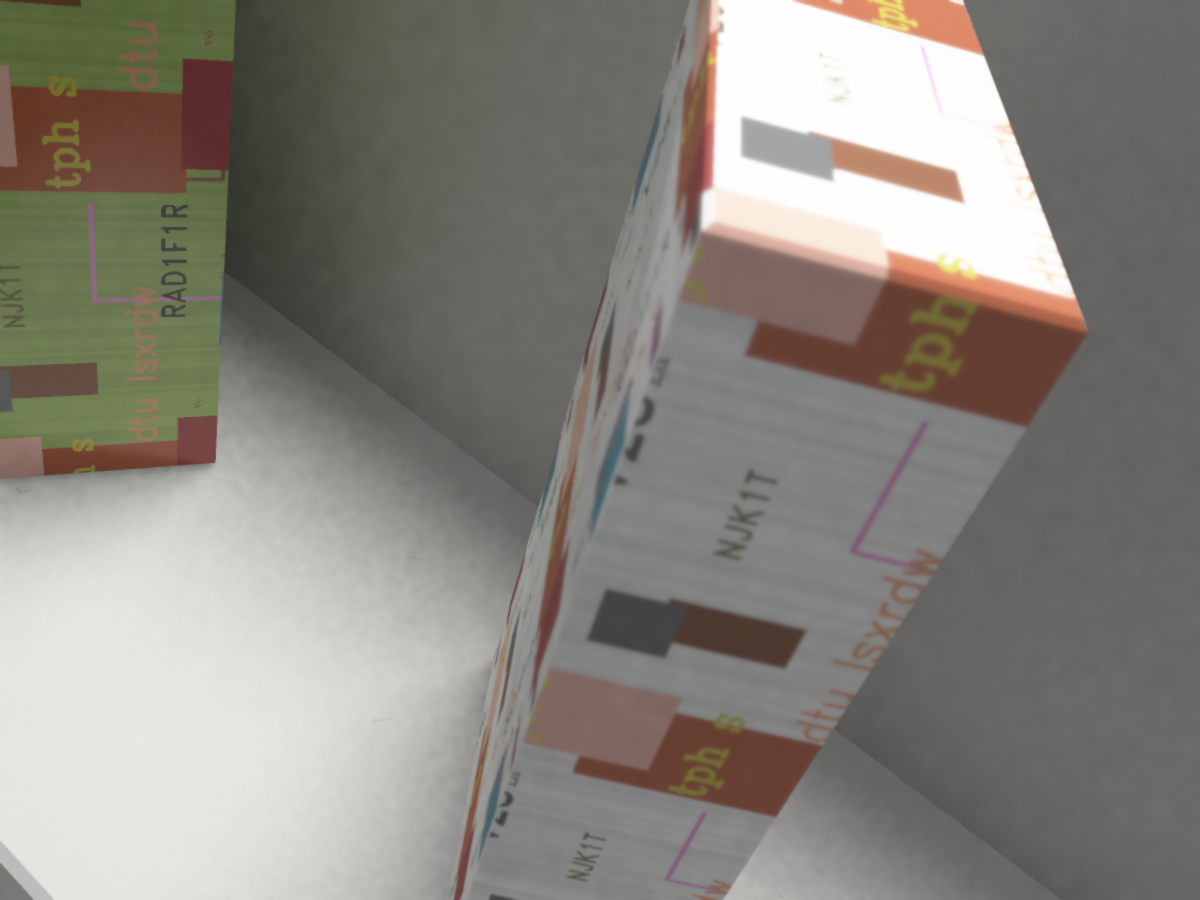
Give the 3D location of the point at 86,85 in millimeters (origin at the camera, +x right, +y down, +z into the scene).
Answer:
(-98, -69, 229)

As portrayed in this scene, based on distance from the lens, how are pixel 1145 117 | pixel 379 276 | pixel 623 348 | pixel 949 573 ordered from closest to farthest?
pixel 623 348
pixel 1145 117
pixel 949 573
pixel 379 276

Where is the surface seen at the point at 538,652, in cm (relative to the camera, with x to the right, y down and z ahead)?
(-0.9, 2.8, 16.7)

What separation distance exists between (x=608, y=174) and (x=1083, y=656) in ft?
0.463

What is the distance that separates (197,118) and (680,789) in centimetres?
16.5

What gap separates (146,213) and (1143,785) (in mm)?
239

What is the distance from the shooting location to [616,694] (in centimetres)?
15.0

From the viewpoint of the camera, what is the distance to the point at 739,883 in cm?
25.7

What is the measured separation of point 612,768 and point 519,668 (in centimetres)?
3.8

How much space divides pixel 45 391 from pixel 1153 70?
235mm

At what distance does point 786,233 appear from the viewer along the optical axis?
0.354 ft

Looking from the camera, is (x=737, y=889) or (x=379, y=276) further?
(x=379, y=276)

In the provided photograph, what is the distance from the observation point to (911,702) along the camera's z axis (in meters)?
0.276

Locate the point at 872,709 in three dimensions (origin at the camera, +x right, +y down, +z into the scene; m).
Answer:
(0.064, 0.061, 0.284)

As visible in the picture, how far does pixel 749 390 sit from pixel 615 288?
0.074m

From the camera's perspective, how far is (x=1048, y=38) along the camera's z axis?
19.7 cm

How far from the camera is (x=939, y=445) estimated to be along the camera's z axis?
0.393 ft

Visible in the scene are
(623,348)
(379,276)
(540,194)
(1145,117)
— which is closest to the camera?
(623,348)

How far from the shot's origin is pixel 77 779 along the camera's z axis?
9.39 inches

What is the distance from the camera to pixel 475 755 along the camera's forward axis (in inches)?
10.25

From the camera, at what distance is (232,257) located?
1.184 ft

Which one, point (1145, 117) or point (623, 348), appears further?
point (1145, 117)

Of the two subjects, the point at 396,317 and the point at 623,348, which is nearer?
the point at 623,348
